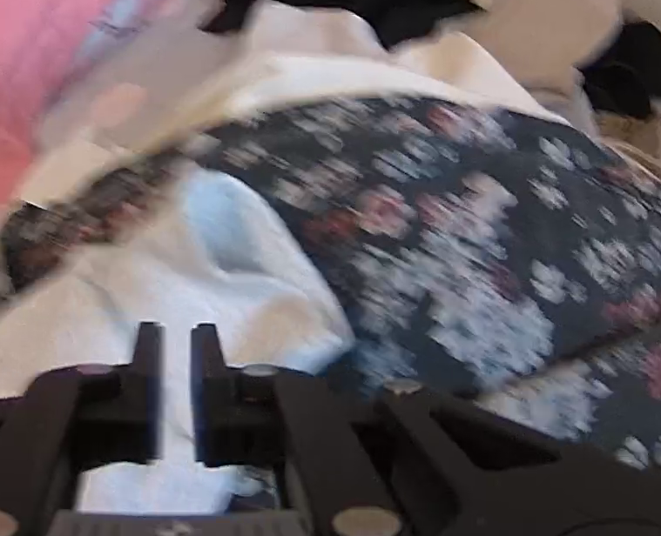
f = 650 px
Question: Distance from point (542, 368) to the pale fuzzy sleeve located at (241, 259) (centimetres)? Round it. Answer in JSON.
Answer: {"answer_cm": 13}

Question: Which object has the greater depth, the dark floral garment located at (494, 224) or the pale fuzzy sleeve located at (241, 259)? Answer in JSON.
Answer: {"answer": "dark floral garment"}

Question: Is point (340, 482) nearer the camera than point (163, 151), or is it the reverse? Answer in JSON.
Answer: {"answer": "point (340, 482)"}

